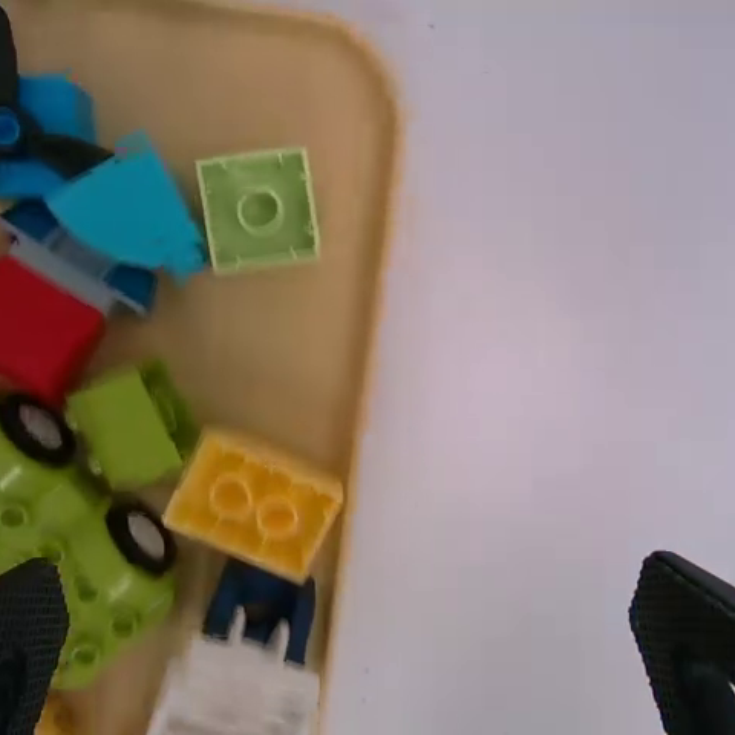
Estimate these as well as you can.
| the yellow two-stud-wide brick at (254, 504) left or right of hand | left |
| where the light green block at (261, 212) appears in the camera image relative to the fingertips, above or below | above |
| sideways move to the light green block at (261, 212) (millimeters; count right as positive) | -26 |
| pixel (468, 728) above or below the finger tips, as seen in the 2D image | below |
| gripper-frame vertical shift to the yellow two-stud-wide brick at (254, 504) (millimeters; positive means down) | 48 |
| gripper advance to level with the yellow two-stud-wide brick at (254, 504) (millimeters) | 82 |
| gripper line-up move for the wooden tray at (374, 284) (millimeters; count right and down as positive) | 8, -11 |
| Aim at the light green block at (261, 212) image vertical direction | up |
